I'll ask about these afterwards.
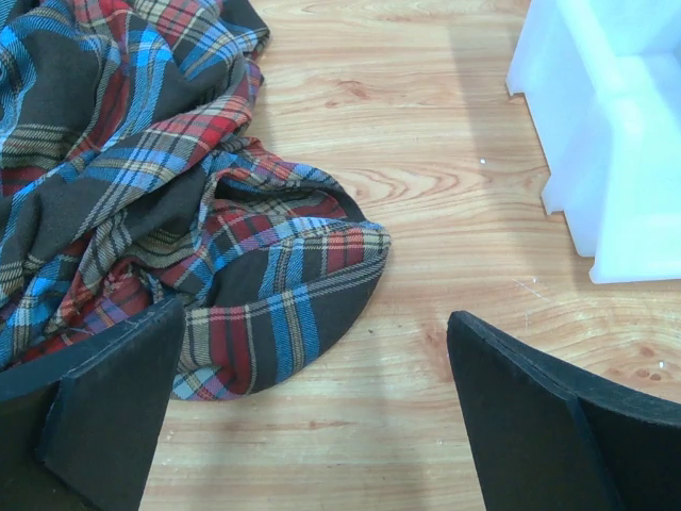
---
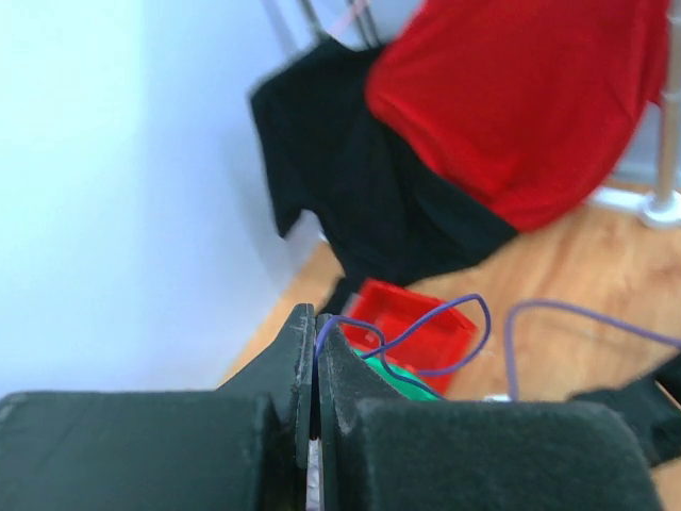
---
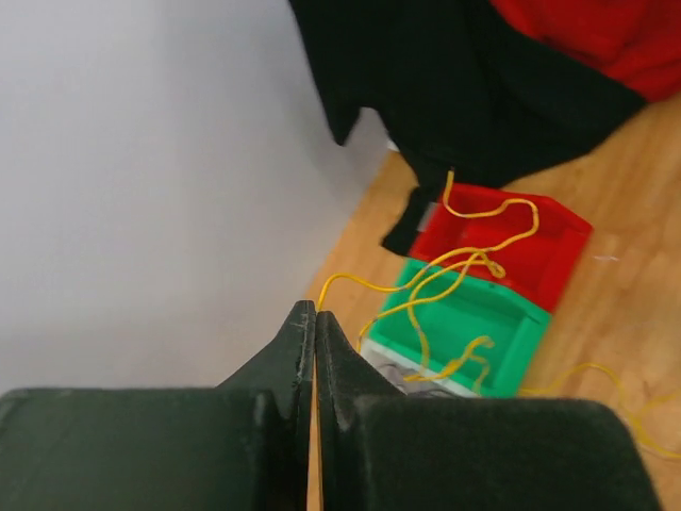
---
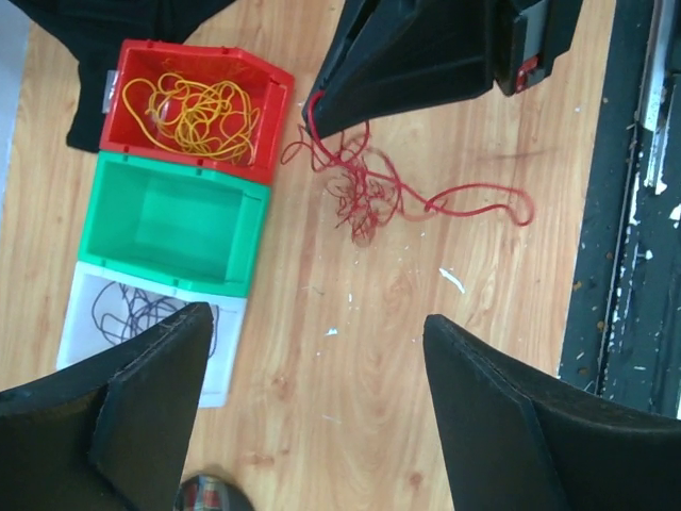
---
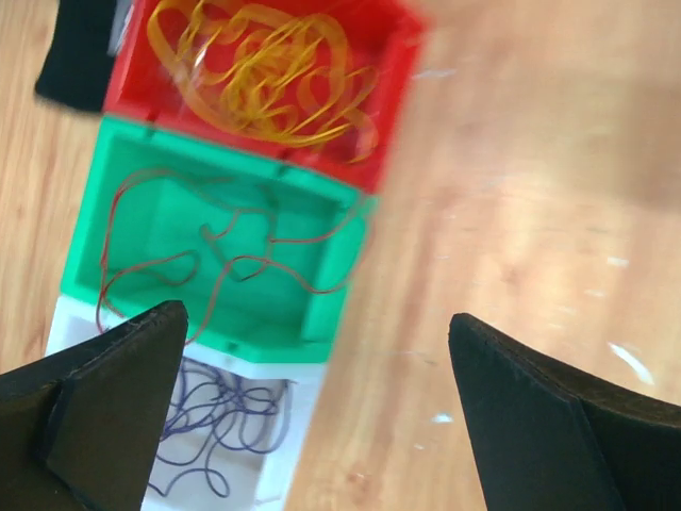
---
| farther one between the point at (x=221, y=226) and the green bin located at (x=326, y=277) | The point at (x=221, y=226) |
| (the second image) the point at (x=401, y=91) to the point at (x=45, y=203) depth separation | 4.3 inches |
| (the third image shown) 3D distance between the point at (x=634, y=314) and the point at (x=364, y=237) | 16.1 inches |
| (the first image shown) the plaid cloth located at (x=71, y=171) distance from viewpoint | 7.5 inches |
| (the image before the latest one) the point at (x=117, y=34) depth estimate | 19.1 inches |
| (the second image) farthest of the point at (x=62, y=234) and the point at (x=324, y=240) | The point at (x=324, y=240) |
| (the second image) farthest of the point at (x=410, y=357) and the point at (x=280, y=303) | The point at (x=280, y=303) |
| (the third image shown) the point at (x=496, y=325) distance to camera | 23.4 inches |
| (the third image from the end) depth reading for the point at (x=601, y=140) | 24.6 inches |
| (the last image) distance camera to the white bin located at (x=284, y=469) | 12.7 inches |
